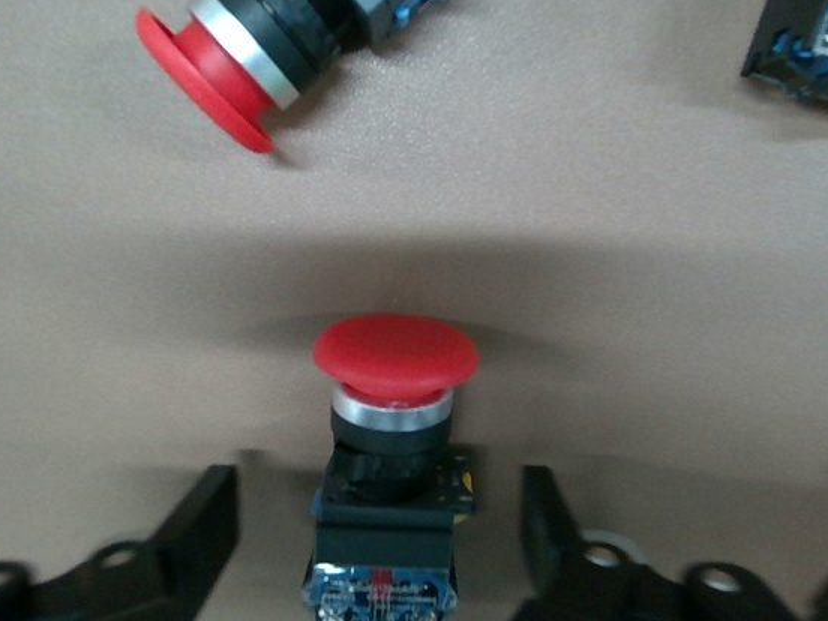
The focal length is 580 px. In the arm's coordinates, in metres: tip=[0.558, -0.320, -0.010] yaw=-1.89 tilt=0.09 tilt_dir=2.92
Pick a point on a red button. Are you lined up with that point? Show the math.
Red button: at (389, 465)
Where the gripper would land: (379, 487)
Gap right in the image ≈ 0.005 m
Gap up in the image ≈ 0.023 m
Image right, in the arm's axes = (cos(yaw), sin(yaw)) = (cos(-1.89), sin(-1.89)) = (-0.314, -0.949)
Image up, in the arm's axes = (-sin(yaw), cos(yaw)) = (0.949, -0.314)
Move = gap right × image right + gap up × image up = 0.005 × (-0.314, -0.949) + 0.023 × (0.949, -0.314) = (0.020, -0.012) m
New position = tip + move = (0.558, -0.320) + (0.020, -0.012) = (0.578, -0.332) m
Distance to move = √(0.020² + (-0.012)²) = 0.023 m
Lined up (within 0.02 m)? 0.023 ≥ 0.02, so no
